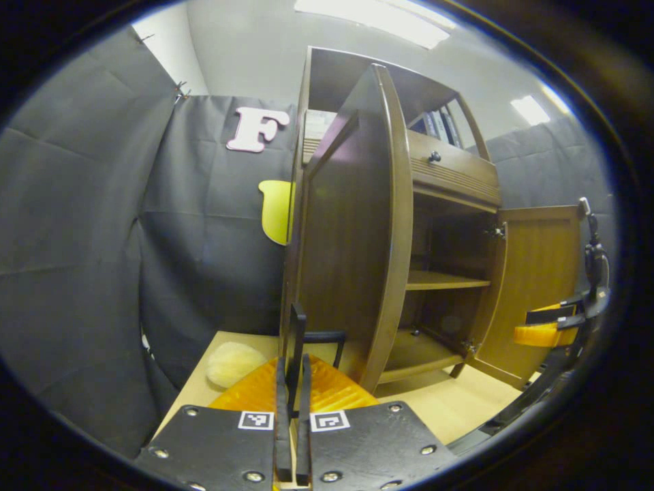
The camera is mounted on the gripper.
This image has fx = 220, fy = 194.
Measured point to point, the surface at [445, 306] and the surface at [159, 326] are 1.258 m apart.
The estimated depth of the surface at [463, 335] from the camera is 0.567 m.
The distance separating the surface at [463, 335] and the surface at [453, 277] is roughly 0.235 m.
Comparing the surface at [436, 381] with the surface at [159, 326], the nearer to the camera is the surface at [436, 381].
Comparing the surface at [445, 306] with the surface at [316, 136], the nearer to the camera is the surface at [316, 136].
